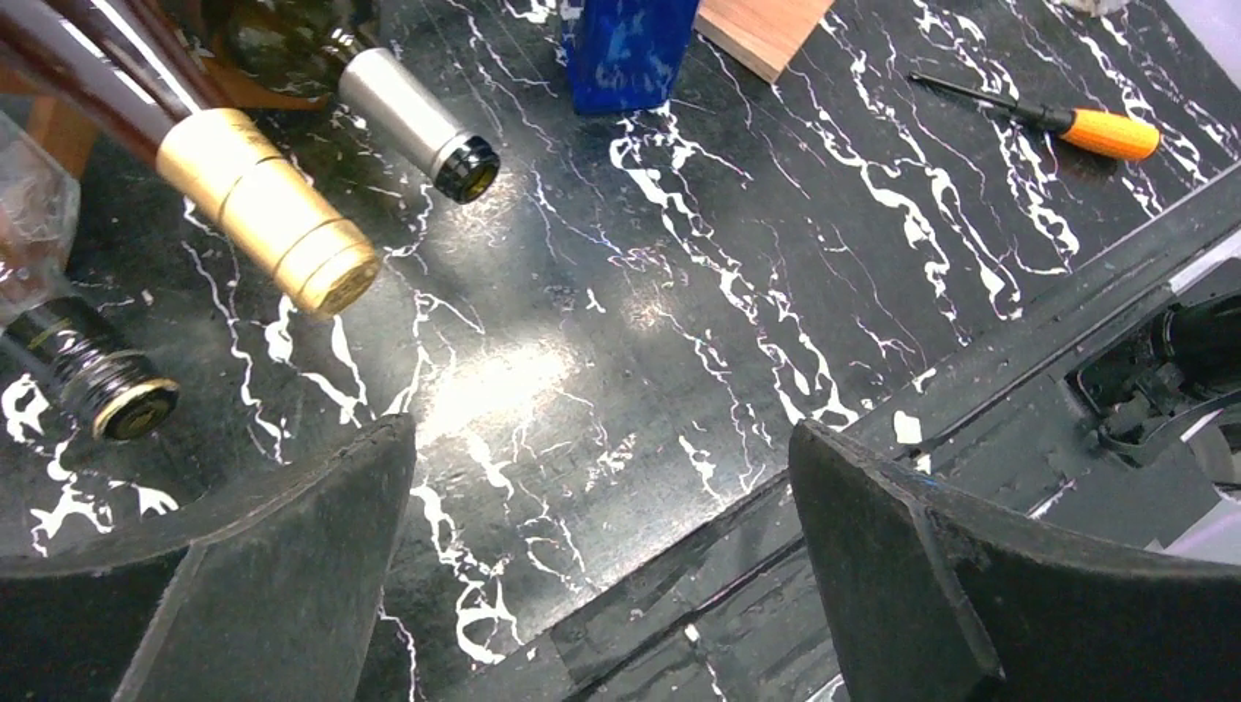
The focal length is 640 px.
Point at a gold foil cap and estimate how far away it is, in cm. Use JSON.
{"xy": [221, 161], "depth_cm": 17.9}
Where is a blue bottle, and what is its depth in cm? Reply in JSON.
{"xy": [627, 37], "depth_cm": 33.1}
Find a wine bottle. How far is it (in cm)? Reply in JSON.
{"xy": [97, 376], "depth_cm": 20.8}
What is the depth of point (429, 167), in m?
0.257
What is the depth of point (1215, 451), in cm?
41.2
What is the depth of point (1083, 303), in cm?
43.1
